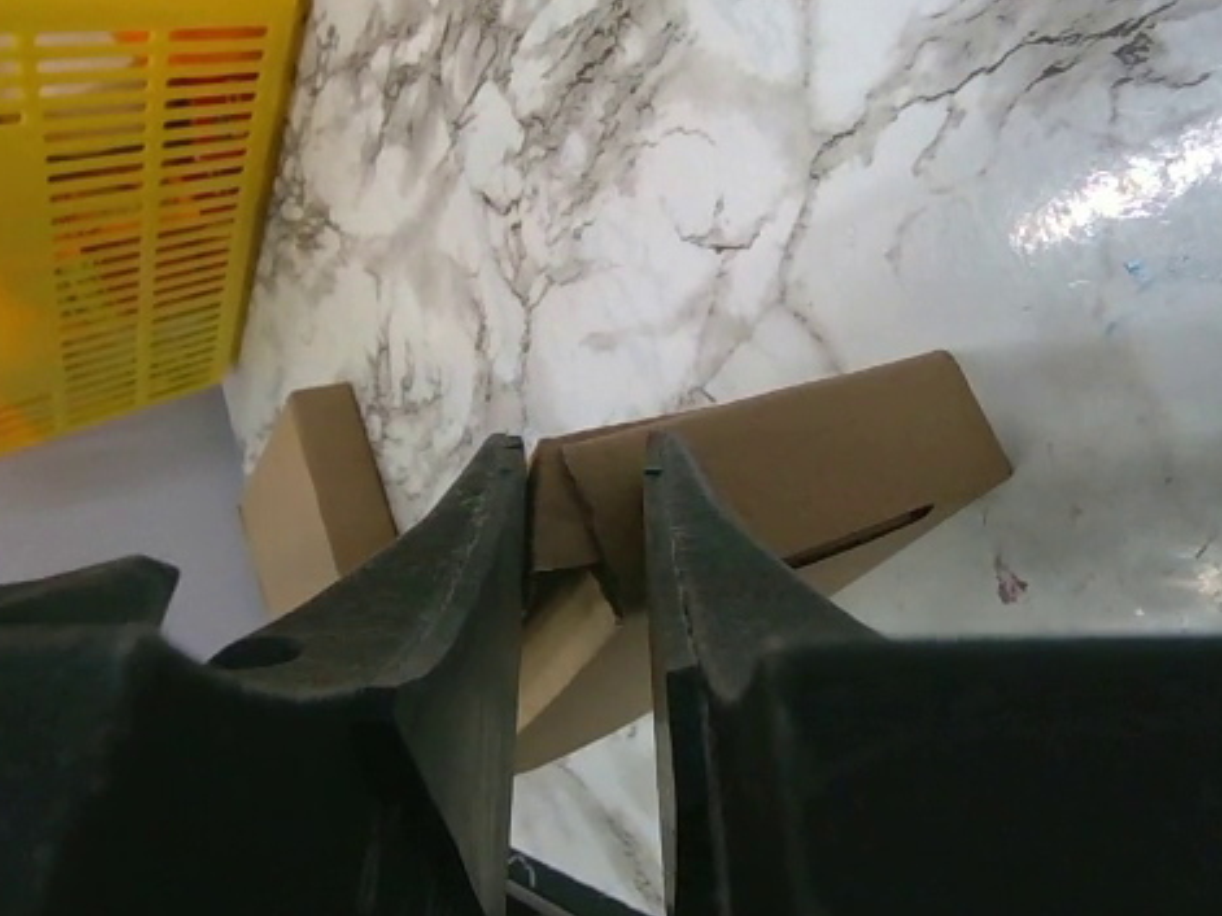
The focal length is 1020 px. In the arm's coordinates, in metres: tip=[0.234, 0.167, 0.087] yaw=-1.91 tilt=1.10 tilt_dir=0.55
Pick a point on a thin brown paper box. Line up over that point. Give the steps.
Thin brown paper box: pixel (847, 465)
Spot straight below the gripper: (607, 457)
Error right in the image: about 0.010 m
Error up in the image: about -0.007 m
Image right, in the arm's axes = (cos(yaw), sin(yaw)) = (cos(-1.91), sin(-1.91)) = (-0.333, -0.943)
Image up, in the arm's axes = (-sin(yaw), cos(yaw)) = (0.943, -0.333)
Move = error right * image right + error up * image up = 0.010 * (-0.333, -0.943) + (-0.007) * (0.943, -0.333) = (-0.010, -0.007) m
Goal = tip + move = (0.234, 0.167) + (-0.010, -0.007) = (0.224, 0.160) m
Distance to move = sqrt((-0.010)^2 + (-0.007)^2) = 0.012 m
Lined up before the move (within 0.02 m)? 0.012 < 0.02, so yes
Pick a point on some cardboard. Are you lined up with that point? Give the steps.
Cardboard: pixel (317, 517)
Spot straight below the gripper: (607, 457)
Error right in the image: about -0.327 m
Error up in the image: about -0.153 m
Image right, in the arm's axes = (cos(yaw), sin(yaw)) = (cos(-1.91), sin(-1.91)) = (-0.333, -0.943)
Image up, in the arm's axes = (-sin(yaw), cos(yaw)) = (0.943, -0.333)
Move = error right * image right + error up * image up = -0.327 * (-0.333, -0.943) + (-0.153) * (0.943, -0.333) = (-0.035, 0.359) m
Goal = tip + move = (0.234, 0.167) + (-0.035, 0.359) = (0.199, 0.526) m
Distance to move = sqrt((-0.035)^2 + 0.359^2) = 0.361 m
Lined up (within 0.02 m)? 0.361 >= 0.02, so no
